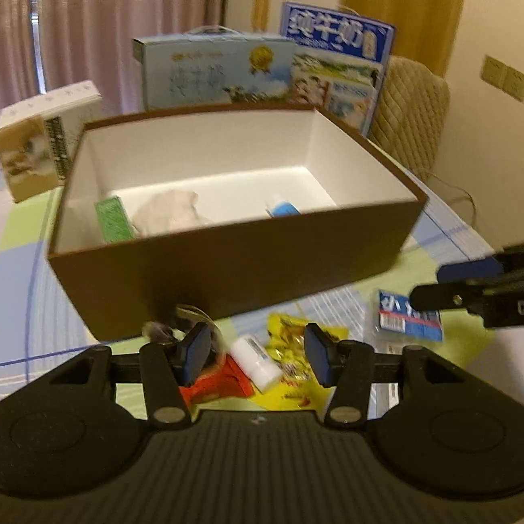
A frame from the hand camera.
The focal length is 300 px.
Comparing the brown cardboard box at (234, 277) with the small white bottle, the longer one in reality is the brown cardboard box.
Looking at the image, the brown cardboard box at (234, 277) is positioned relative to the small white bottle in this vertical direction: up.
